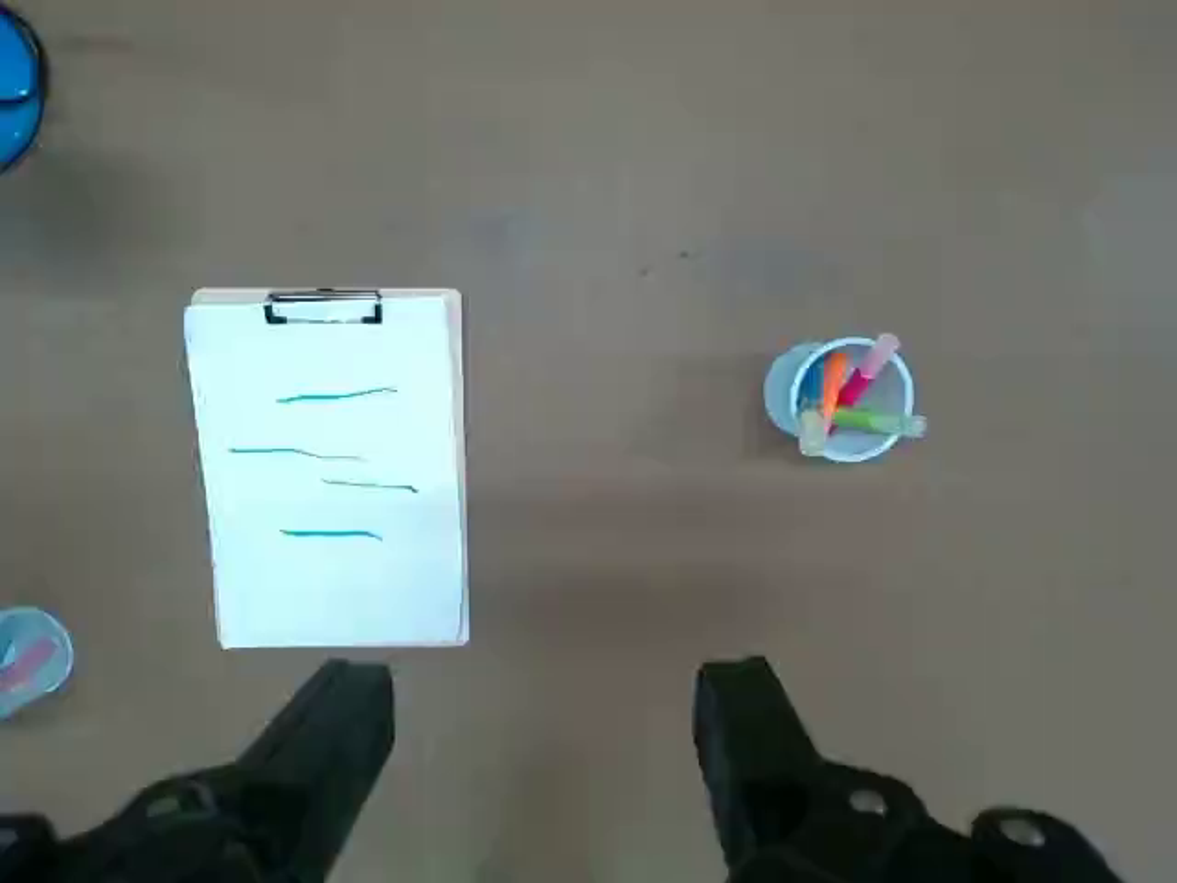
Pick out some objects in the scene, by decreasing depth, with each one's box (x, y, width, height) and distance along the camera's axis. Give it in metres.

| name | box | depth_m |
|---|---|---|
| light blue cup | [0, 607, 74, 112] | 0.598 |
| clipboard with white paper | [186, 289, 283, 359] | 0.597 |
| light blue cup | [763, 337, 151, 127] | 0.531 |
| green marker | [833, 408, 94, 30] | 0.524 |
| orange marker | [822, 351, 28, 79] | 0.514 |
| pink marker | [837, 333, 62, 75] | 0.506 |

